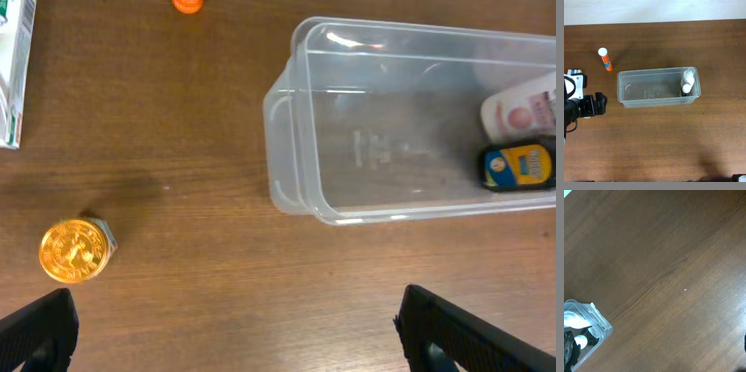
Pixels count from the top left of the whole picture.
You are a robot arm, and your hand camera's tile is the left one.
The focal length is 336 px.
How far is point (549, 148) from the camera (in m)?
0.287
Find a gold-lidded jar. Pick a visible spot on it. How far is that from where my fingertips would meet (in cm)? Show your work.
Where the fingertips would meet: at (237, 305), depth: about 9.5 cm
Gold-lidded jar: at (75, 251), depth: about 20.3 cm
Ahead = object depth - fingertip depth = 20.3 - 9.5 = 10.8 cm
Right of the fingertips: about -10.0 cm
Down from the fingertips: about 0.6 cm
Distance = sqrt(ahead^2 + right^2 + down^2) = sqrt(10.8^2 + (-10.0)^2 + 0.6^2) = 14.7 cm
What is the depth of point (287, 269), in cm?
29.1
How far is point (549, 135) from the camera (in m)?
0.300
